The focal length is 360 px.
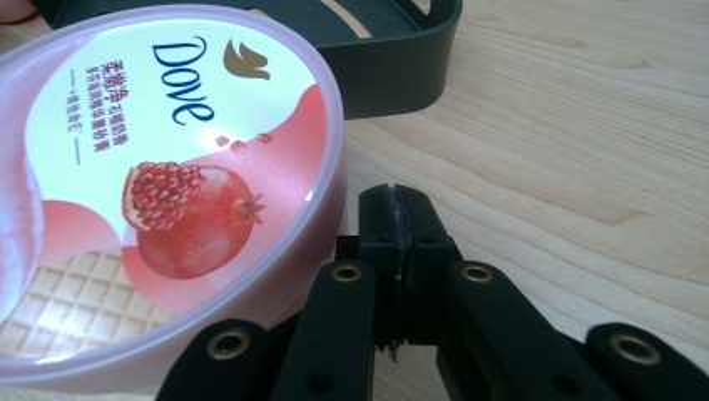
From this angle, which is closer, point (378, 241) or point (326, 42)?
point (378, 241)

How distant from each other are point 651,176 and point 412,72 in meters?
0.11

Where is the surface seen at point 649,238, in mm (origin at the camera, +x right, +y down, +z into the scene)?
(111, 14, 136)

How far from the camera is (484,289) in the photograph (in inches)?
2.65

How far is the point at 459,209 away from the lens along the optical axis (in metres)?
0.14

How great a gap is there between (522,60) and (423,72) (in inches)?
2.85

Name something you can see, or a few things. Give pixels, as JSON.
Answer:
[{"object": "Dove tub", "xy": [141, 182]}]

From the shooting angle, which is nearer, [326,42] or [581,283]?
[581,283]

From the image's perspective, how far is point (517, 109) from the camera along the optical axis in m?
0.17

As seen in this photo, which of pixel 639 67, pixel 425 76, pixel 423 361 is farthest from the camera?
pixel 639 67

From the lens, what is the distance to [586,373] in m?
0.05

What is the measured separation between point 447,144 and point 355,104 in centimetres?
4.5

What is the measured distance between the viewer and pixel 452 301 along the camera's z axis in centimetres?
6.8

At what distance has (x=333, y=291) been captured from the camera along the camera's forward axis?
0.07 meters

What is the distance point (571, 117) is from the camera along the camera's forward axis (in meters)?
0.17

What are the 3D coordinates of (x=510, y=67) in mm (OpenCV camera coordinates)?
(82, -69, 189)

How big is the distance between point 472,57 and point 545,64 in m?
0.04

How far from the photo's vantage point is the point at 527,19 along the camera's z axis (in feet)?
0.69
